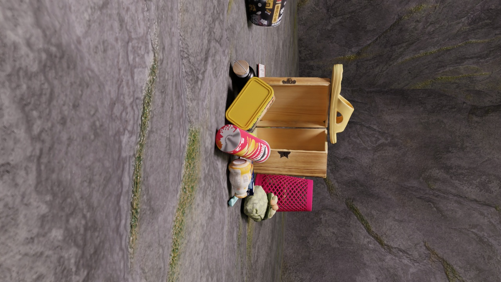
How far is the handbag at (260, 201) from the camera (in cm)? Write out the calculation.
Edge pixels: (273, 193), (253, 220)
Physical size across the line of sight ≈ 11.8 cm
Apparent size = √((273 − 253)² + (220 − 193)²) = 34 px
Focal length ≈ 360 px
Depth = focal length × physical size ÷ apparent size = 360 × 11.8 ÷ 34 = 124.9 cm
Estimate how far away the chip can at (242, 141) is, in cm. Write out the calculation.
Edge pixels: (215, 134), (270, 152)
Physical size across the line of sight ≈ 15.2 cm
Apparent size = √((270 − 215)² + (152 − 134)²) = 58 px
Depth = focal length × physical size ÷ apparent size = 360 × 15.2 ÷ 58 = 94.3 cm
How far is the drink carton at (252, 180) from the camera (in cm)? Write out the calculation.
Edge pixels: (243, 158), (252, 195)
Physical size across the line of sight ≈ 12.2 cm
Apparent size = √((252 − 243)² + (195 − 158)²) = 38 px
Depth = focal length × physical size ÷ apparent size = 360 × 12.2 ÷ 38 = 115.6 cm
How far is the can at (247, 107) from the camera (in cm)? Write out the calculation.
Edge pixels: (266, 83), (235, 125)
Physical size across the line of sight ≈ 14.3 cm
Apparent size = √((266 − 235)² + (125 − 83)²) = 52 px
Depth = focal length × physical size ÷ apparent size = 360 × 14.3 ÷ 52 = 99.0 cm
